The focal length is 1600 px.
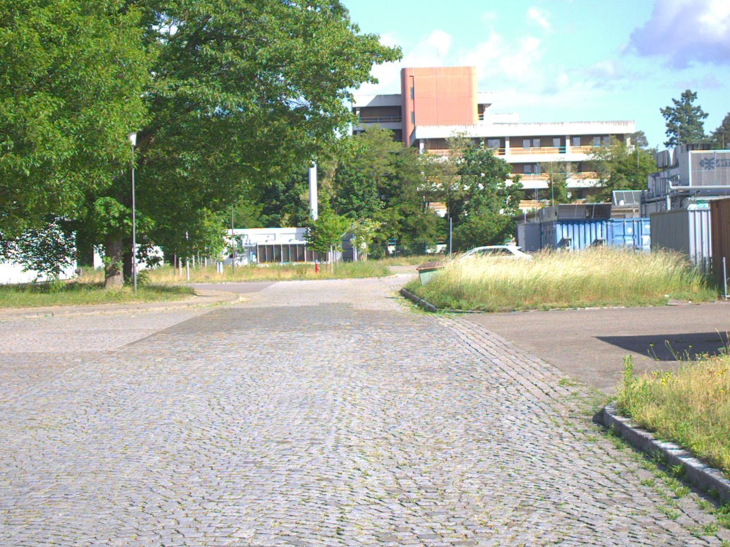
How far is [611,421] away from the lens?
14838 millimetres

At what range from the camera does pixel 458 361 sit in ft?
72.0

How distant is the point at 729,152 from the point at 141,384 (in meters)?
56.6

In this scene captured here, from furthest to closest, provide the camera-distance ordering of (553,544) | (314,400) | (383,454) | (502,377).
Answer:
1. (502,377)
2. (314,400)
3. (383,454)
4. (553,544)

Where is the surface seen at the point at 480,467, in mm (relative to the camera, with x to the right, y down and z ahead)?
(827, 1386, 11517)

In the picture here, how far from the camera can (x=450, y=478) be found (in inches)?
428

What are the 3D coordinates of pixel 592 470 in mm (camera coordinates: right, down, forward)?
(1629, 1403, 11509)

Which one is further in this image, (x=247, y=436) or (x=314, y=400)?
(x=314, y=400)

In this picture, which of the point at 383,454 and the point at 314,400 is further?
the point at 314,400

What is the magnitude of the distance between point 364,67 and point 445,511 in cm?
4192

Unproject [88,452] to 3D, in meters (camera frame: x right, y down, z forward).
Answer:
(-2.13, 1.38, 12.35)

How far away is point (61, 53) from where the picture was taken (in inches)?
1591

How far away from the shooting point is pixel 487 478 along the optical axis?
10973 millimetres

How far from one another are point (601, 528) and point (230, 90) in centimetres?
4449

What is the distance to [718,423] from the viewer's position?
475 inches

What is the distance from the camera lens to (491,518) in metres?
9.28

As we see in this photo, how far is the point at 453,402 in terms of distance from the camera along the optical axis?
16.3 metres

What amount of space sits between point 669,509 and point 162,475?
3.48 metres

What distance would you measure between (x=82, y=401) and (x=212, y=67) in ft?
125

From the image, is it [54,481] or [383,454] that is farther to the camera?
[383,454]

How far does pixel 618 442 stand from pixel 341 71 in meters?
39.7

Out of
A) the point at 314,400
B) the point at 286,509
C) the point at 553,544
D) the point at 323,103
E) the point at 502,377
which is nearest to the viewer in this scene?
the point at 553,544

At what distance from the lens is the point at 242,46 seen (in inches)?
2053
